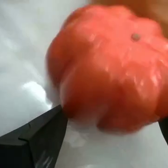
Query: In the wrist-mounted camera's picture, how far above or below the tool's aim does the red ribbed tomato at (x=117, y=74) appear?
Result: 36 mm up
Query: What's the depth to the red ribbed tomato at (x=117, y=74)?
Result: 68 mm
